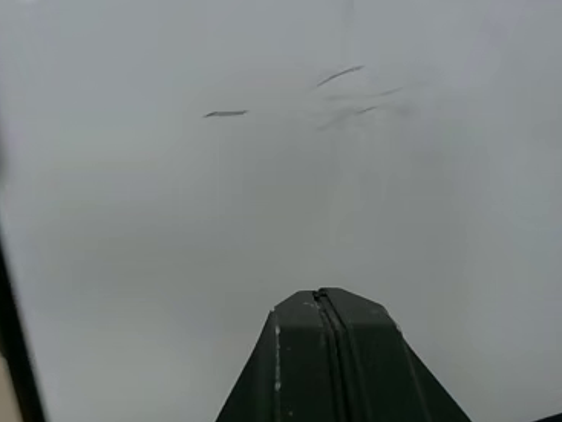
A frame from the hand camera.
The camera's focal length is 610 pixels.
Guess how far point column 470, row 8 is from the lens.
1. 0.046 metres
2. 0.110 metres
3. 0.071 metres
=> 2. 0.110 metres
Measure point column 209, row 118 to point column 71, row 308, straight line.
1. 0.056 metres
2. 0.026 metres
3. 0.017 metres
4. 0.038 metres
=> 4. 0.038 metres
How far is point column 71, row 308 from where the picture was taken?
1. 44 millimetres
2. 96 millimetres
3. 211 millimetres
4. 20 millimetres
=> 2. 96 millimetres
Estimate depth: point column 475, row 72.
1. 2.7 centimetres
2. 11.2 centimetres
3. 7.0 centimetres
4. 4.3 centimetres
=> 2. 11.2 centimetres
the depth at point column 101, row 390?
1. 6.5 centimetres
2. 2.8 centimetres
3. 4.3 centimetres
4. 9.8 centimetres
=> 4. 9.8 centimetres
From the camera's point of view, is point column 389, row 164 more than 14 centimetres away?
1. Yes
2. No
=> 2. No
